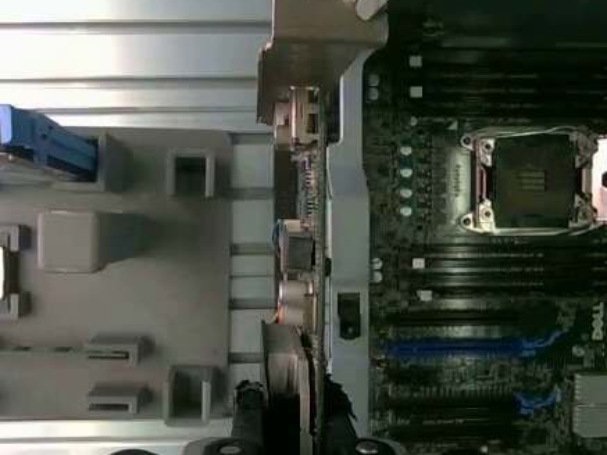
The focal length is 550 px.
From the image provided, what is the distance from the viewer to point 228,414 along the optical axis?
38.8cm

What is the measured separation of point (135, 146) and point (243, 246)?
0.104m

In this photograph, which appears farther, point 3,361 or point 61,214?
point 3,361

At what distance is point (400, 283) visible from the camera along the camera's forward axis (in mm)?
383

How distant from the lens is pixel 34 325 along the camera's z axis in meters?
0.373

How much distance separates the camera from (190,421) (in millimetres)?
349

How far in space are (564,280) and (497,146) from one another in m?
0.106

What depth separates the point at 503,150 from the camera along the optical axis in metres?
0.388

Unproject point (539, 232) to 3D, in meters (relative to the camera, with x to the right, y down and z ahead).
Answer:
(0.164, 0.004, 0.392)

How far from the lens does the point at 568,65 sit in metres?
0.392

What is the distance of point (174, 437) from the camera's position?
1.270ft

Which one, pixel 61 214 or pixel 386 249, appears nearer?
pixel 61 214

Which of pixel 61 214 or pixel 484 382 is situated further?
pixel 484 382

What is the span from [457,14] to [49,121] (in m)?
0.234

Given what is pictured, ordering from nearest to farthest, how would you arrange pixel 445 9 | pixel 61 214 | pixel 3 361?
pixel 61 214, pixel 445 9, pixel 3 361

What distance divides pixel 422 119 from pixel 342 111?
15.6 centimetres

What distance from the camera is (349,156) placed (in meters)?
0.243

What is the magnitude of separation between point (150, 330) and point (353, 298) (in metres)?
0.204

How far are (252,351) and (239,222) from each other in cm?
9.4

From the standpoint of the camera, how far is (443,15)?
1.075ft

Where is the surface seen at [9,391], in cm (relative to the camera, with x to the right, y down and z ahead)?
(-21.0, 11.7, 37.0)

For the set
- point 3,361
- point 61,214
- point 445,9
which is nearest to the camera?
point 61,214

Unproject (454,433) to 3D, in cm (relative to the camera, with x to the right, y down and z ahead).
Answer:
(10.6, 14.6, 38.9)
